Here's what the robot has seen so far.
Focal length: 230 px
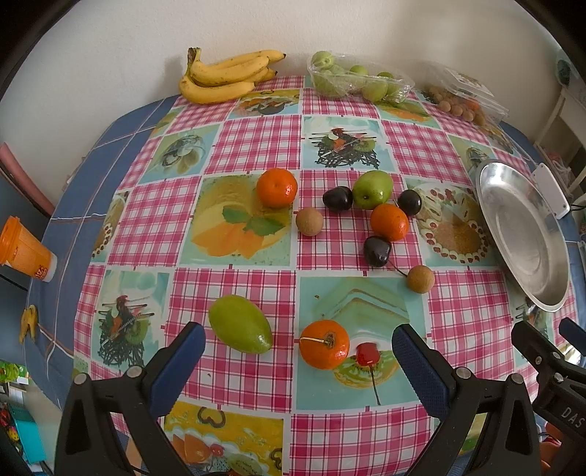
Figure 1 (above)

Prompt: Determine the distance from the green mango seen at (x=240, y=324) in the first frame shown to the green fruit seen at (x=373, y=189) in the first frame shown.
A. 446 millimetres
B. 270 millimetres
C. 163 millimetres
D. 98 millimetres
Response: C

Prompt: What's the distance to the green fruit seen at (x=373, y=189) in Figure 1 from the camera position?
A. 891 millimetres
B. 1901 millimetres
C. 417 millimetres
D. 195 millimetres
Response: D

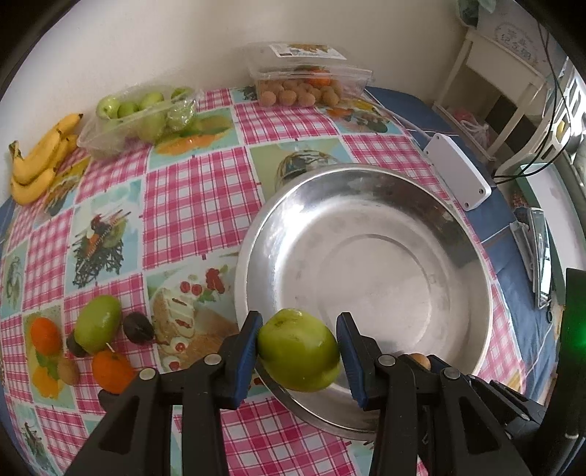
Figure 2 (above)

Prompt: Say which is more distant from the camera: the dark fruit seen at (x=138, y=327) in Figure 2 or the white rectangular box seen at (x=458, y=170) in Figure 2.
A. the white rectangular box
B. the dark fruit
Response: A

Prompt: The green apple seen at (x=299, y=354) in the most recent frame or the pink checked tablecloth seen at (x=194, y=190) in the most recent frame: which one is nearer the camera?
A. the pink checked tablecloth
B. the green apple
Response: B

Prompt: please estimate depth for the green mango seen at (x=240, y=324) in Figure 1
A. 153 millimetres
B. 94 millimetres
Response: A

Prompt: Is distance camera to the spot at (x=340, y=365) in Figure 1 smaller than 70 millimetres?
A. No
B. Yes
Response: A

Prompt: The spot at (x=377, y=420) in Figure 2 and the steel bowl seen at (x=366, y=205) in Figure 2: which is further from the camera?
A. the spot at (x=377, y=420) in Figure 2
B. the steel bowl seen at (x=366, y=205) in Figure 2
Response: B

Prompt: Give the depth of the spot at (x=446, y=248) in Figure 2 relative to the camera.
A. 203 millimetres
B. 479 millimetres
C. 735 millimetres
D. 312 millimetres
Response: A

